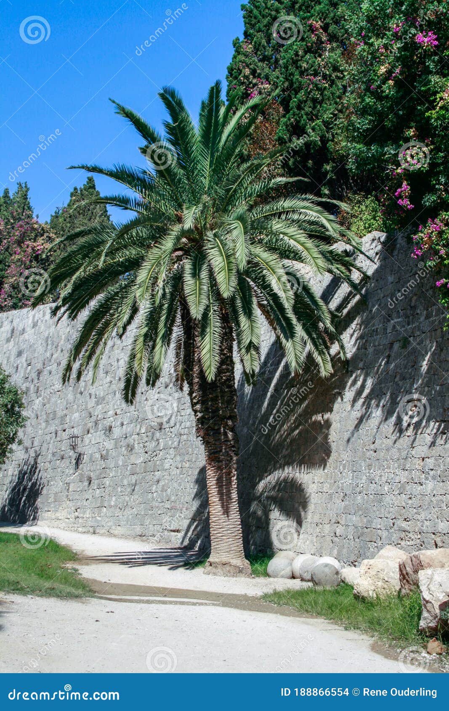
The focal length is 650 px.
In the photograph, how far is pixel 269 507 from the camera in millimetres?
11844

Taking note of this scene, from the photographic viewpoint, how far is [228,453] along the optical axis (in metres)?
10.3

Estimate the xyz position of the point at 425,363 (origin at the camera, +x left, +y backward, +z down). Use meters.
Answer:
(-2.73, -8.78, 0.11)

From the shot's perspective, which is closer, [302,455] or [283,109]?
[302,455]

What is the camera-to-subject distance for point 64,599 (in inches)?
289

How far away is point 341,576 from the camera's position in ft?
28.0

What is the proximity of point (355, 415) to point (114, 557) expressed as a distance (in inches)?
223

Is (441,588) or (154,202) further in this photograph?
(154,202)

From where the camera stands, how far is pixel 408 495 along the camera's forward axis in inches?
340

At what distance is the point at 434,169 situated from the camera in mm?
8594

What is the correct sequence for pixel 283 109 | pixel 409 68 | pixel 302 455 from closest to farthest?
1. pixel 409 68
2. pixel 302 455
3. pixel 283 109

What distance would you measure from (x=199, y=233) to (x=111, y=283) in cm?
188

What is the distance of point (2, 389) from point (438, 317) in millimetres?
13570

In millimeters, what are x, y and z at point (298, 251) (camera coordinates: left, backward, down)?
(-1097, -9633, -1551)

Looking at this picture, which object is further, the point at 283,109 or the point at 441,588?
the point at 283,109

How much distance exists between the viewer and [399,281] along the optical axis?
31.7ft

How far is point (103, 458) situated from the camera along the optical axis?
57.6 feet

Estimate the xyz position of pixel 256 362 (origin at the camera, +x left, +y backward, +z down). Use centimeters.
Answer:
(-47, -935, 10)

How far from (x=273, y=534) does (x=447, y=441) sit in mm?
4363

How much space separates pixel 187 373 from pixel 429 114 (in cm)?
532

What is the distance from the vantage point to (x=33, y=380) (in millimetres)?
22172

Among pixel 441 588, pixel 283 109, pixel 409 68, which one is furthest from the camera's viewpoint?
pixel 283 109

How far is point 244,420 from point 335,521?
12.5 feet
